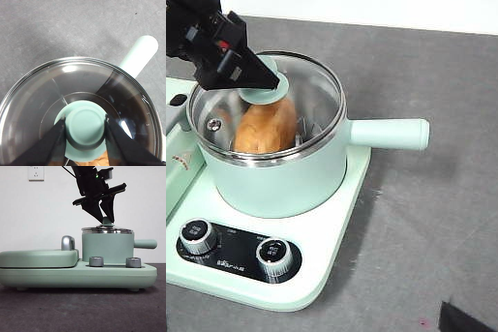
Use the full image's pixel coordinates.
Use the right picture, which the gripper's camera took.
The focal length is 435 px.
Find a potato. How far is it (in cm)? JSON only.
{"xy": [267, 127], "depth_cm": 43.0}
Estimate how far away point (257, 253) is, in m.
0.413
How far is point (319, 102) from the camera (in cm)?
46.6
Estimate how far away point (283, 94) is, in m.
0.420
